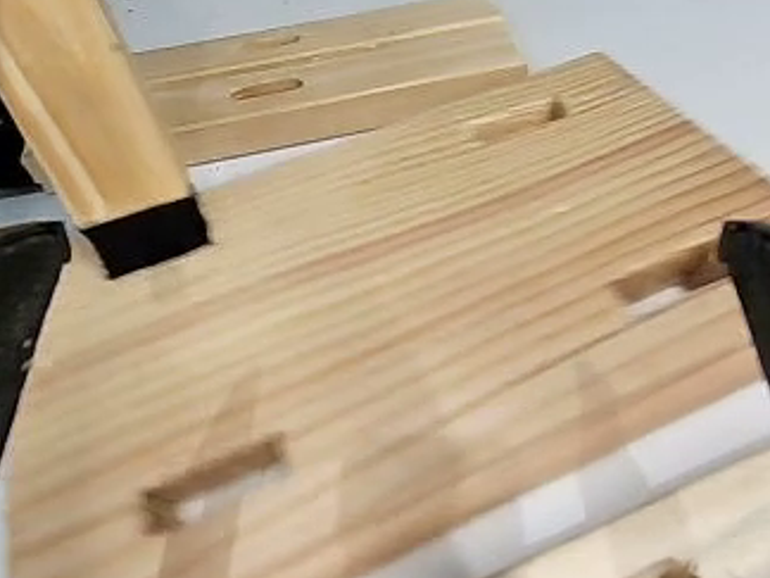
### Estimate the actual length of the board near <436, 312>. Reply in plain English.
A ruler laid along the board near <436, 312> would read about 22.7 centimetres.

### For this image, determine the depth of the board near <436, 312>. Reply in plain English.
The distance from the camera to the board near <436, 312> is 20.2 centimetres.

